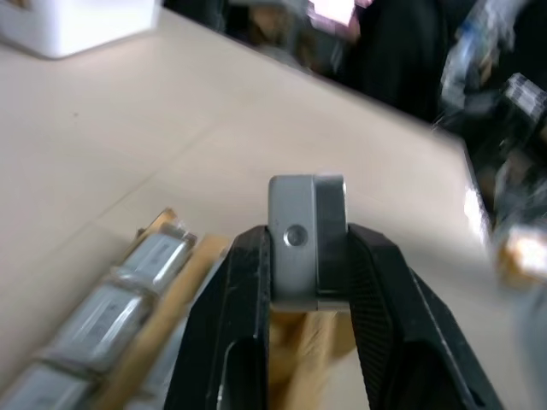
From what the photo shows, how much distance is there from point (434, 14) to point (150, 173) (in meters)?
0.871

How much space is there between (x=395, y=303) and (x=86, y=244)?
0.783 feet

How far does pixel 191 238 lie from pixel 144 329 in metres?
0.067

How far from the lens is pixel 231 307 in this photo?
0.064 metres

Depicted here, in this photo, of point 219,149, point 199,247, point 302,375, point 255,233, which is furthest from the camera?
point 219,149

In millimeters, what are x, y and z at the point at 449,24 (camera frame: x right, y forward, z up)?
(456, 889, 480)

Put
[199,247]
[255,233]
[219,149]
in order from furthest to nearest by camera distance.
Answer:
[219,149]
[199,247]
[255,233]

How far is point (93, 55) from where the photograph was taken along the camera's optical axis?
45.6 centimetres

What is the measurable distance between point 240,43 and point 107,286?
70.2cm

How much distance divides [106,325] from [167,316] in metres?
0.032

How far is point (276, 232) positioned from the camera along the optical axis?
96 millimetres

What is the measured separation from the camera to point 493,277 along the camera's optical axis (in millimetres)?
395

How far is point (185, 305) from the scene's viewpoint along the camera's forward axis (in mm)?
192

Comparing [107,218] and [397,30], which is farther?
[397,30]

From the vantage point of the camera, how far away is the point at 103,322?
0.539 ft

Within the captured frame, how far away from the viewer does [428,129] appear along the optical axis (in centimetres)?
73.1

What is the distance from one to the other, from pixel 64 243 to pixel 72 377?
0.120 metres

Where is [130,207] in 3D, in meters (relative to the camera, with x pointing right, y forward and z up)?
(-0.123, 0.283, -0.001)

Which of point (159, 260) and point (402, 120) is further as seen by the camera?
point (402, 120)

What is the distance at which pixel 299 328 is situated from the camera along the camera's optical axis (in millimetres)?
220

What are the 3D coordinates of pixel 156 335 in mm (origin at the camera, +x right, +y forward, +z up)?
(-62, 176, -68)

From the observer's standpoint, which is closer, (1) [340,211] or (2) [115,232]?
(1) [340,211]

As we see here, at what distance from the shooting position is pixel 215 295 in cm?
6.8
